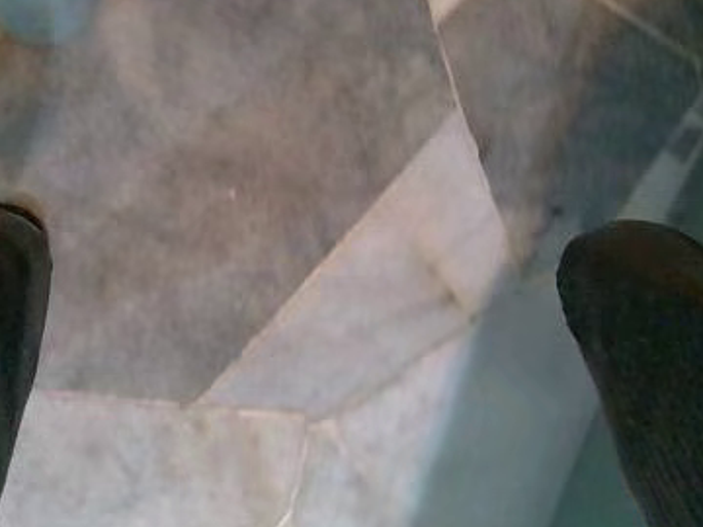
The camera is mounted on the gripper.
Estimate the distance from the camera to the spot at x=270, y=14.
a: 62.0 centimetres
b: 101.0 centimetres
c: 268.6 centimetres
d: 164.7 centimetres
a
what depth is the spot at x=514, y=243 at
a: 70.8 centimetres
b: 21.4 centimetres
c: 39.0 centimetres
a
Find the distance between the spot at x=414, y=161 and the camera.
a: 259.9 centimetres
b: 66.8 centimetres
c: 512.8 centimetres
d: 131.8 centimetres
b
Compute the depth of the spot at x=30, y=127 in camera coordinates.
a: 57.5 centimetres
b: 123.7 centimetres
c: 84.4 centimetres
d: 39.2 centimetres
a
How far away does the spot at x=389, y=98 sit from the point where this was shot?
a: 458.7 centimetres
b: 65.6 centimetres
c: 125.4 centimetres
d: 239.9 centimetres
b
